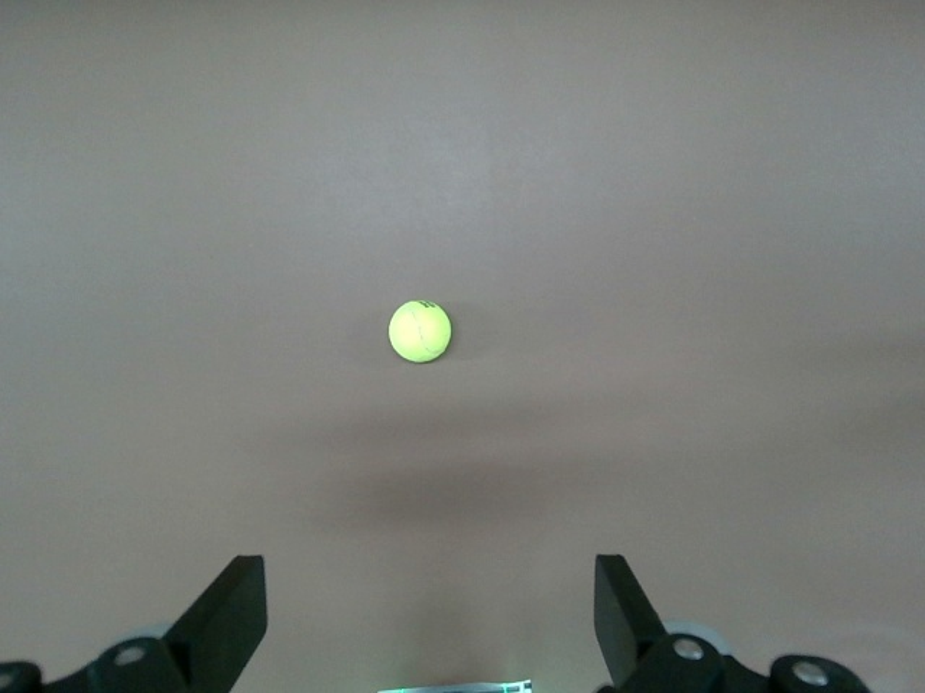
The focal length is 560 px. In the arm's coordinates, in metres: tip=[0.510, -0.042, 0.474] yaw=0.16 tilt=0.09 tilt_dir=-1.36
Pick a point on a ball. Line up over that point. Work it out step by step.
Ball: at (419, 332)
Spot straight below the gripper: (455, 333)
Offset right in the picture: about -0.036 m
Offset up in the picture: about 0.010 m
Picture right, in the arm's axes = (cos(yaw), sin(yaw)) = (cos(0.16), sin(0.16)) = (0.987, 0.159)
Picture up, in the arm's axes = (-sin(yaw), cos(yaw)) = (-0.159, 0.987)
Move = offset right * picture right + offset up * picture up = -0.036 * (0.987, 0.159) + 0.010 * (-0.159, 0.987) = (-0.037, 0.004) m
New position = tip + move = (0.510, -0.042) + (-0.037, 0.004) = (0.473, -0.038) m
Distance to move = sqrt((-0.037)^2 + 0.004^2) = 0.037 m
Lined up before moving (within 0.02 m)? 0.037 >= 0.02, so no
